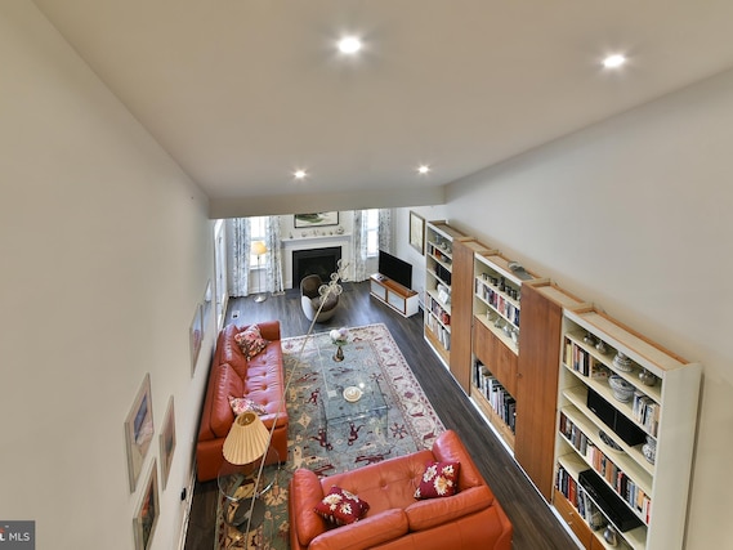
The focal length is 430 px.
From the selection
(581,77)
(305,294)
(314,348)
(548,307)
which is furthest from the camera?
(305,294)

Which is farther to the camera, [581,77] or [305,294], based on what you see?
[305,294]

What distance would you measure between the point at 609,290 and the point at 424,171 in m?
2.35

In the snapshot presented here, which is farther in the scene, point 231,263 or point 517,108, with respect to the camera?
point 231,263

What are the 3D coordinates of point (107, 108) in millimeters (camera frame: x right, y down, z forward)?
(-1191, -764, 1963)

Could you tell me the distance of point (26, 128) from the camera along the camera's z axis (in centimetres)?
127

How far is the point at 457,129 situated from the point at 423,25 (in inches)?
63.9

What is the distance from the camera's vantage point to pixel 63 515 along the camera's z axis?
1.46 metres

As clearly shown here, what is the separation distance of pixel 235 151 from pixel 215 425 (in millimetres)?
2719

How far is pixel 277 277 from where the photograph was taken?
964cm

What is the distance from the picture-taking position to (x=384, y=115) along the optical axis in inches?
111

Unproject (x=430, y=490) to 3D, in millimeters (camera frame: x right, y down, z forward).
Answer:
(537, 1799, 3627)

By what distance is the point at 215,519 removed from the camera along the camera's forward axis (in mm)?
4043

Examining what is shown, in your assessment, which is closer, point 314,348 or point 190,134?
point 190,134

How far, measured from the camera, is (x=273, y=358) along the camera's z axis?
240 inches

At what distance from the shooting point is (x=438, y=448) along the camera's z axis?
412 centimetres

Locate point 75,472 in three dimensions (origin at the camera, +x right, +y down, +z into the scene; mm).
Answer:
(-1065, 721, 1560)

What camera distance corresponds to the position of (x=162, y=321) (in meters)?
3.08

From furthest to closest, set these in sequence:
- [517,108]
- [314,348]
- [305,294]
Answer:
[305,294] > [314,348] > [517,108]

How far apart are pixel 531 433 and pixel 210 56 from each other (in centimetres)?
421

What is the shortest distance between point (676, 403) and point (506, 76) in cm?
232

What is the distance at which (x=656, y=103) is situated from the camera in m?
3.00

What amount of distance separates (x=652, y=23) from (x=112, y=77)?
2380 mm
